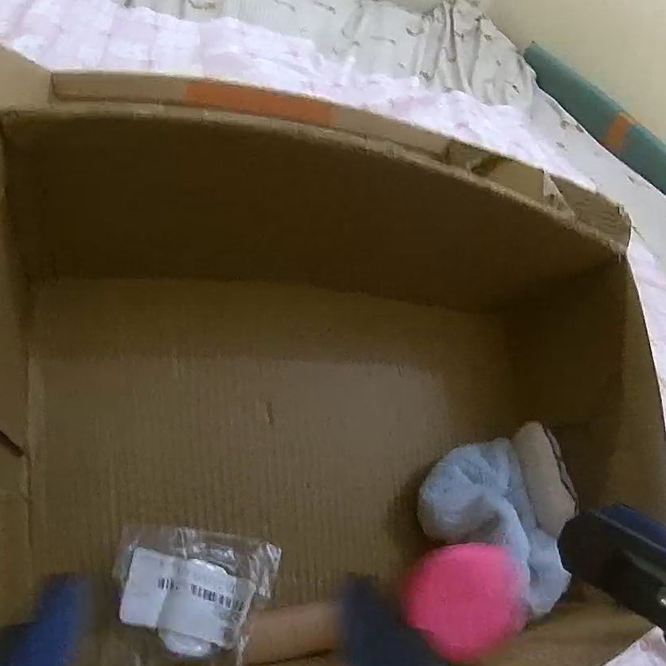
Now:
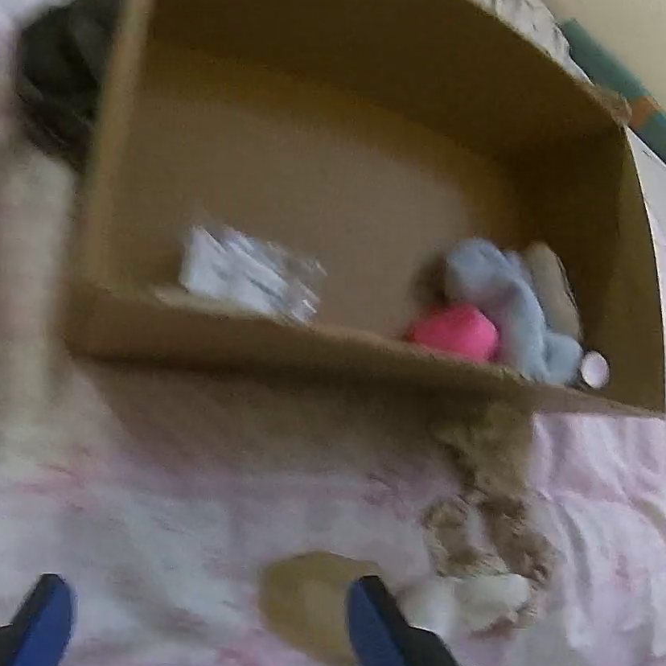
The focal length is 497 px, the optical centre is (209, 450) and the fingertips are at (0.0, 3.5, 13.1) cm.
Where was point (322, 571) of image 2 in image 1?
out of view
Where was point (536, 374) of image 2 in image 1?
[522, 609]
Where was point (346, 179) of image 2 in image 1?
[300, 414]
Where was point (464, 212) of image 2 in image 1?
[444, 399]
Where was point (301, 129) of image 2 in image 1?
[241, 359]
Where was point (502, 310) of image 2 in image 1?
[487, 540]
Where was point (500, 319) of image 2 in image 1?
[486, 555]
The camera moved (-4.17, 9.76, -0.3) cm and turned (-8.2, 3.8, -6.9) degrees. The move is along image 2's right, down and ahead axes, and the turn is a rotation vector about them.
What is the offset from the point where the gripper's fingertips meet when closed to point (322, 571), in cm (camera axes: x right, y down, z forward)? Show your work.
Same point in image 1: out of view, so can't triangulate
Depth by eye ≈ 17.6 cm
Right of the camera ≈ 4.2 cm
Down from the camera ≈ 4.5 cm
Offset = (right, down, depth) - fingertips = (4.2, 4.5, 17.6) - (0.0, 3.5, 13.1) = (4.2, 1.0, 4.5) cm
Between the fingers? no
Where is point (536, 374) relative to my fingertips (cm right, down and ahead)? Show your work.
Same point in image 1: (522, 609)
Lens distortion: too large to triangulate
Depth by eye ≈ 20.7 cm
Right of the camera ≈ 16.3 cm
Down from the camera ≈ -3.8 cm
Offset = (right, down, depth) - fingertips = (16.3, -3.8, 20.7) - (0.0, 3.5, 13.1) = (16.3, -7.3, 7.6) cm
Between the fingers? no
